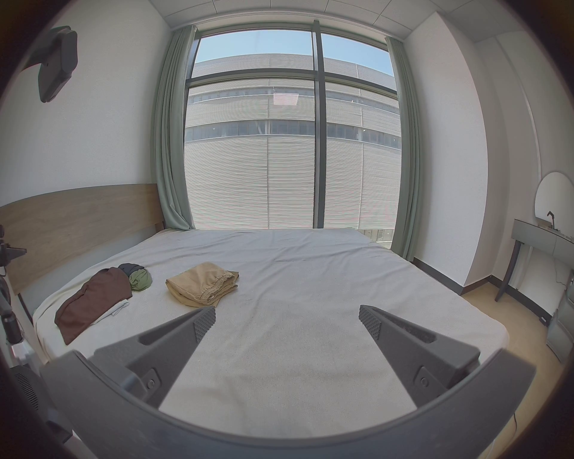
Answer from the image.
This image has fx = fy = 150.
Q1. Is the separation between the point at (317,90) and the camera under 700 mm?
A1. no

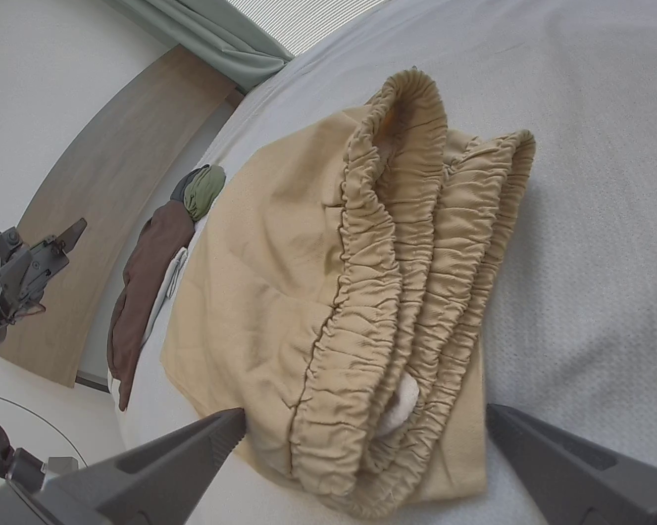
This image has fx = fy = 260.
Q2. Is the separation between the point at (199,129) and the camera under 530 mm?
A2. no

